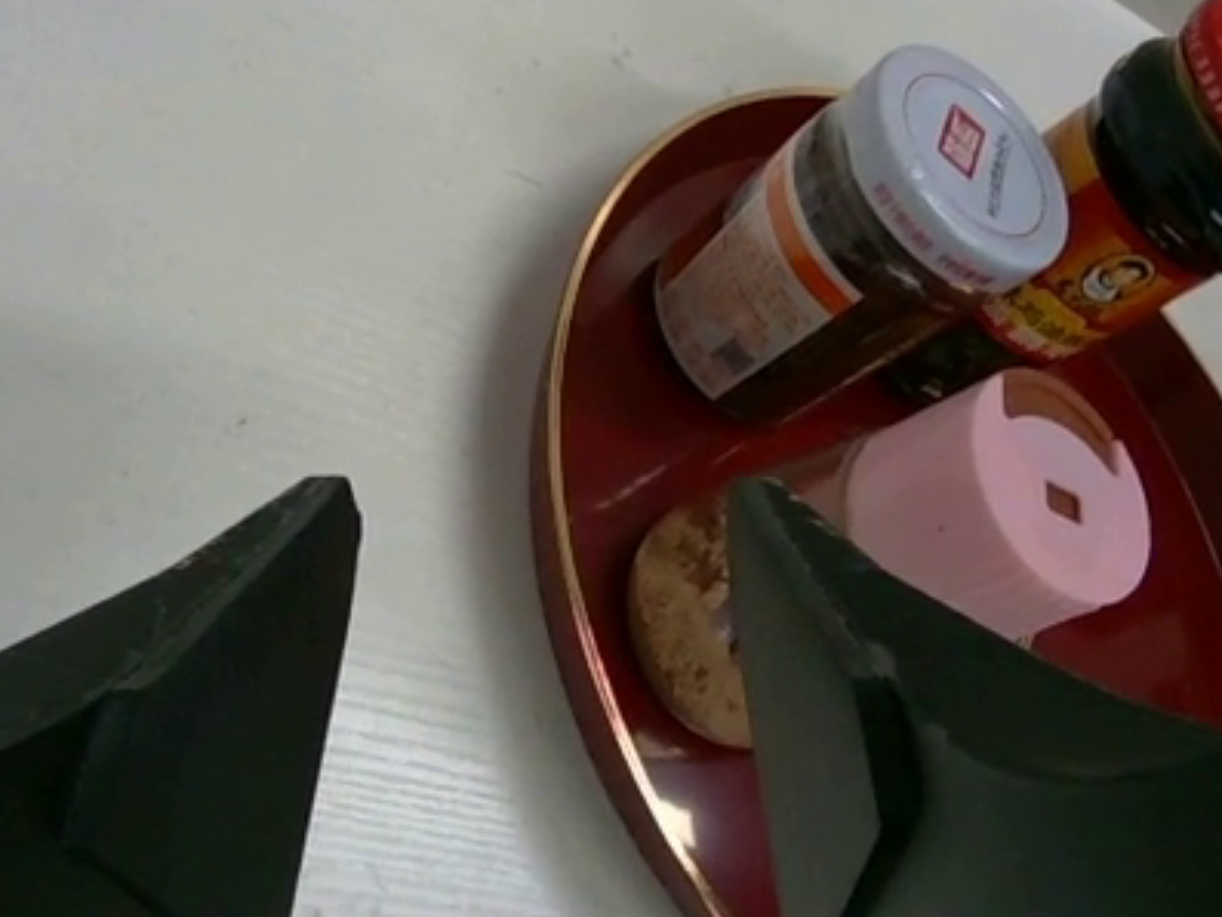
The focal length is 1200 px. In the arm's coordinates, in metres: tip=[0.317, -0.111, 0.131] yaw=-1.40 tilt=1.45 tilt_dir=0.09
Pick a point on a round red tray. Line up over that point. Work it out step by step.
Round red tray: at (1217, 638)
Spot straight below the gripper: (235, 724)
Offset right in the image ≈ 0.327 m
Offset up in the image ≈ 0.070 m
Image right, in the arm's axes = (cos(yaw), sin(yaw)) = (cos(-1.40), sin(-1.40)) = (0.170, -0.985)
Image up, in the arm's axes = (-sin(yaw), cos(yaw)) = (0.985, 0.170)
Move = offset right · image right + offset up · image up = 0.327 · (0.170, -0.985) + 0.070 · (0.985, 0.170) = (0.125, -0.310) m
Target = tip + move = (0.317, -0.111) + (0.125, -0.310) = (0.442, -0.421) m
Length of the move = √(0.125² + (-0.310)²) = 0.334 m
Lined up before moving (within 0.02 m)? 0.334 ≥ 0.02, so no
